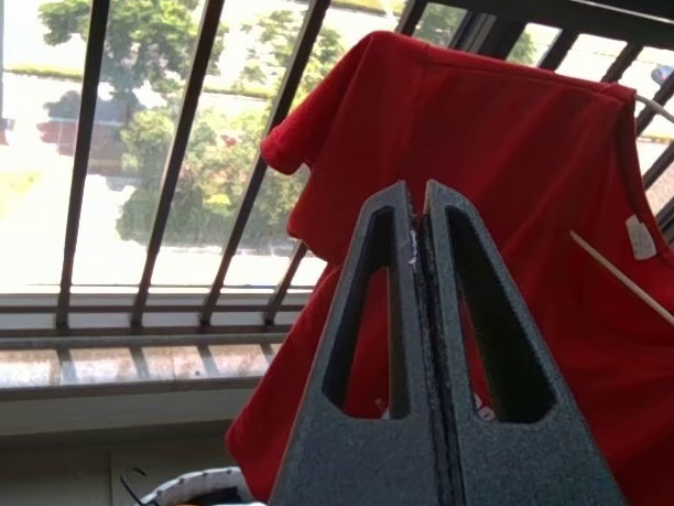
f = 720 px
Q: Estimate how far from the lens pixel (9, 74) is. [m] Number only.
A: 0.946
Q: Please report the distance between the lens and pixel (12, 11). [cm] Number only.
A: 87.8
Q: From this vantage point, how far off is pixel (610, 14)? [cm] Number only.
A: 91.5
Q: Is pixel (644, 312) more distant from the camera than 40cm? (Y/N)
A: Y.
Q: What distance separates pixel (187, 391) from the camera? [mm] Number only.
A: 1369
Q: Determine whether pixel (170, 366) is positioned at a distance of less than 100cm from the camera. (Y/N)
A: N.
